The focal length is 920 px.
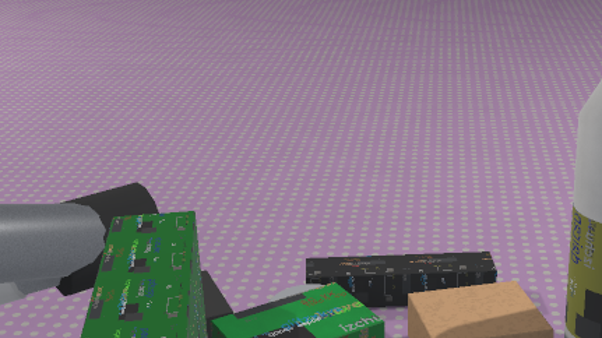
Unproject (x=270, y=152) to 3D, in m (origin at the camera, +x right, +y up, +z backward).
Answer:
(-0.045, 0.024, -1.360)

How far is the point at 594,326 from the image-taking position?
761mm

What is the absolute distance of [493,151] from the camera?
1322 mm

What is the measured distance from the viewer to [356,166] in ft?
4.24

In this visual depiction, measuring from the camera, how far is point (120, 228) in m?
0.60

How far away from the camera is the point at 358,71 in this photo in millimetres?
1753

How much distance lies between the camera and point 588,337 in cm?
76.8

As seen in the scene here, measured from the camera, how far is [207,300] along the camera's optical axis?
844mm

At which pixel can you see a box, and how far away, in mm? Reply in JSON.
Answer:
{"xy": [476, 333], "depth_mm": 786}

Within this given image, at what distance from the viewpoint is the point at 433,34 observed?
79.26 inches
